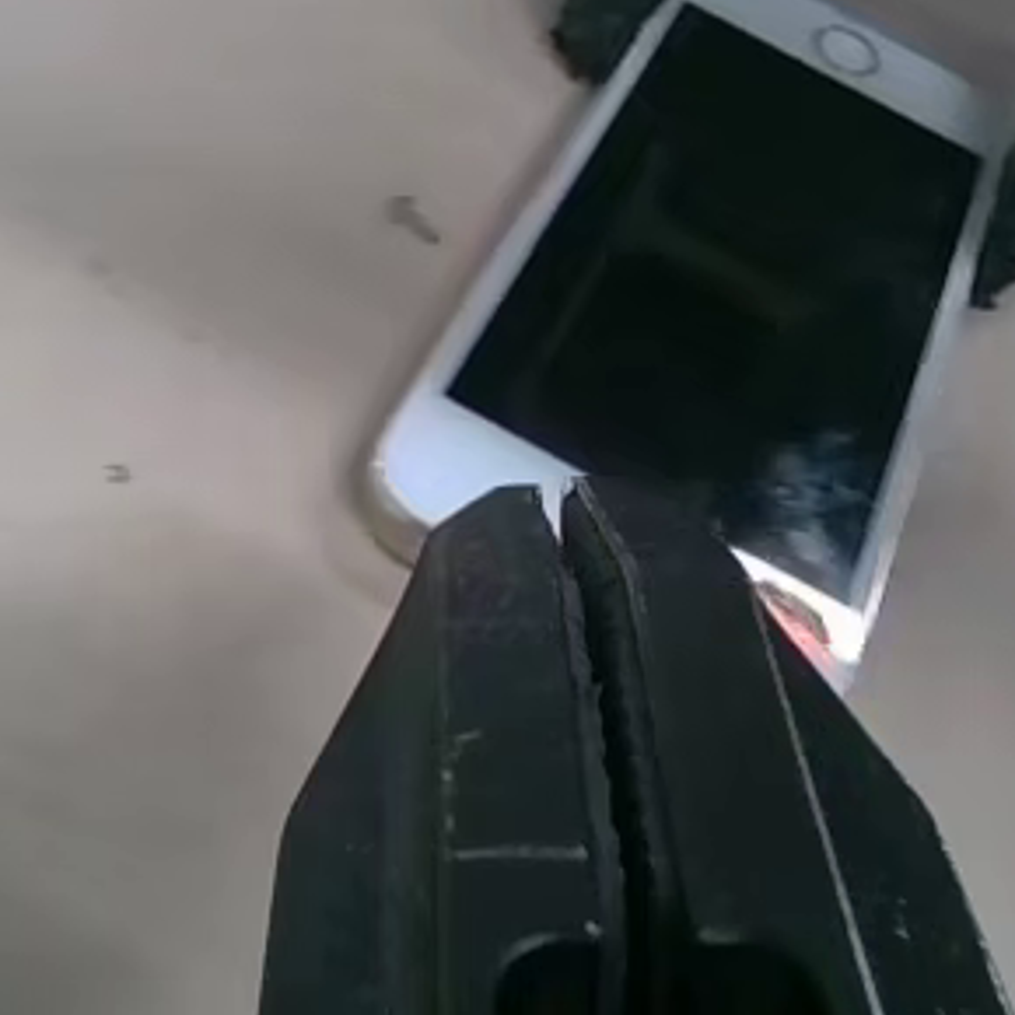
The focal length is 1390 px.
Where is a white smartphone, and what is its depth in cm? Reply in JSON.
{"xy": [715, 316], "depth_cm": 17.1}
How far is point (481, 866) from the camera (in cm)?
6.0
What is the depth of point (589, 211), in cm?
17.5
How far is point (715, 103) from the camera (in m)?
0.191
